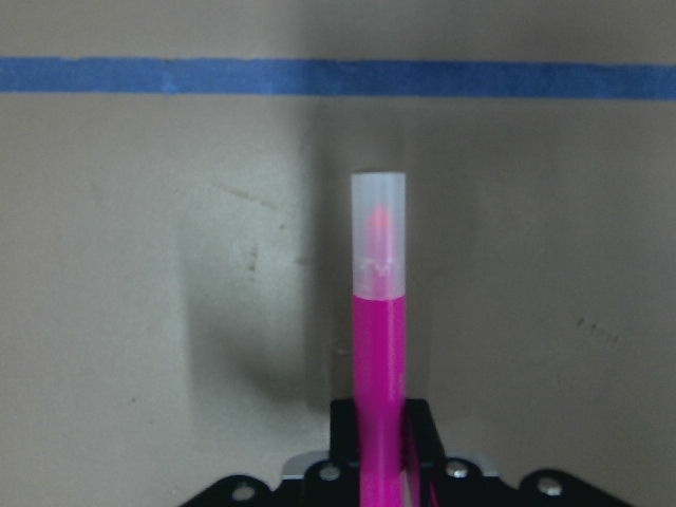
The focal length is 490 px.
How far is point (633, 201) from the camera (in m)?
0.149
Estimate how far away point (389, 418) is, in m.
0.147
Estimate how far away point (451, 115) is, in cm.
14.5
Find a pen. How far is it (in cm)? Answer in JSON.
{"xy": [378, 200], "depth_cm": 13.9}
